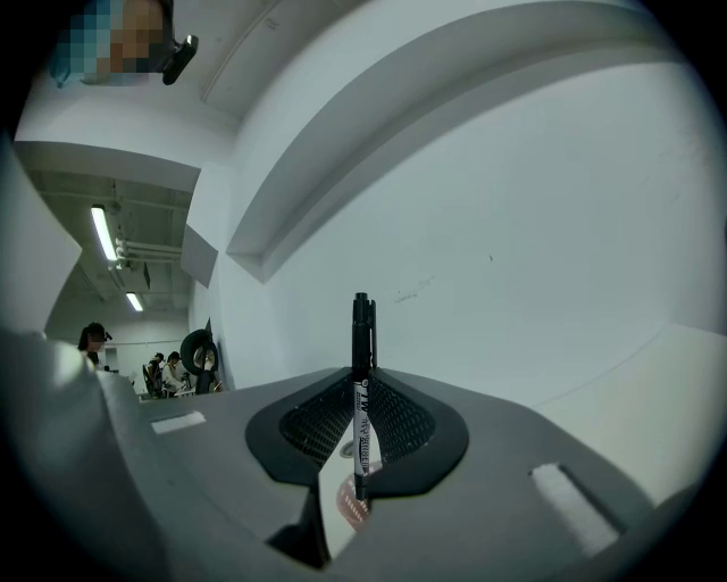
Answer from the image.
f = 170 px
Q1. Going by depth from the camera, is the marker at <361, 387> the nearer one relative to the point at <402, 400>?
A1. no

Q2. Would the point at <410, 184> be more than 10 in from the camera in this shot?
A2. yes

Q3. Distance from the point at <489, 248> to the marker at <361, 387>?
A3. It's about 12.3 in.

